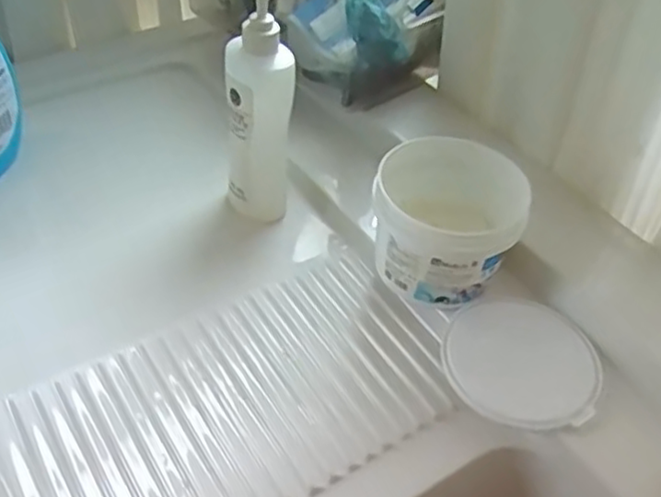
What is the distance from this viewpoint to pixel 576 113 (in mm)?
632

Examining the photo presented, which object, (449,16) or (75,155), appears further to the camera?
(75,155)

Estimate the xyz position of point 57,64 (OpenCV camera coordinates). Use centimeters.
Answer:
(-35.3, -23.7, 88.6)

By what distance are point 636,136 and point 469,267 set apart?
0.609ft

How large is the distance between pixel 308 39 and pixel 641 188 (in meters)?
0.376

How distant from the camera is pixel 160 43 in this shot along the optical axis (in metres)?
0.915

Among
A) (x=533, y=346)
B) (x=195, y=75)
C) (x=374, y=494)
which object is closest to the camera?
(x=374, y=494)

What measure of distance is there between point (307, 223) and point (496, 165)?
0.229 meters

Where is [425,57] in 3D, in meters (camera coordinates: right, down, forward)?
(0.107, -0.215, 0.771)

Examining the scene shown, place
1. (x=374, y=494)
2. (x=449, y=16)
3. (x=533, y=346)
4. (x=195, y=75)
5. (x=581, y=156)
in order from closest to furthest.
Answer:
(x=374, y=494) < (x=533, y=346) < (x=581, y=156) < (x=449, y=16) < (x=195, y=75)

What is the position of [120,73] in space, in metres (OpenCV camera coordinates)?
(-0.270, -0.225, 0.879)

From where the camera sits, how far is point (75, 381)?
0.544 metres

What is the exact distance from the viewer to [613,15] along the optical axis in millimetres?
552

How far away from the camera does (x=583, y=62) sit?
0.602 meters

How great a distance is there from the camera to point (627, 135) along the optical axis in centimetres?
59.0

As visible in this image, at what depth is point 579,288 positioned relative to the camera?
0.681 metres

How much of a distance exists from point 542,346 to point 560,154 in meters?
0.209

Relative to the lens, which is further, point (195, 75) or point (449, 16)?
point (195, 75)

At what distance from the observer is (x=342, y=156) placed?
0.819 metres

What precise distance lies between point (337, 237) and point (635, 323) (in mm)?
314

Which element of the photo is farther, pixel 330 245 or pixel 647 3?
pixel 330 245

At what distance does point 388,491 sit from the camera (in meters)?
0.507

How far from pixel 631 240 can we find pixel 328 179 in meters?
0.343
